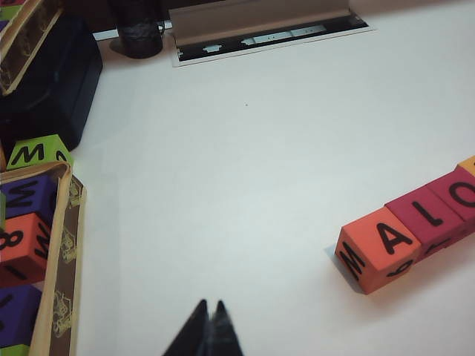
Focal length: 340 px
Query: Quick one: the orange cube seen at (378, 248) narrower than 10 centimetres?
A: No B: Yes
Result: B: Yes
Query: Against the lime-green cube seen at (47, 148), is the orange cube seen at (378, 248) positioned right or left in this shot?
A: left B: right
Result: B: right
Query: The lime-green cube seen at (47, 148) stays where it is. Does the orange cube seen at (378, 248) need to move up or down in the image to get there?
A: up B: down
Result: A: up
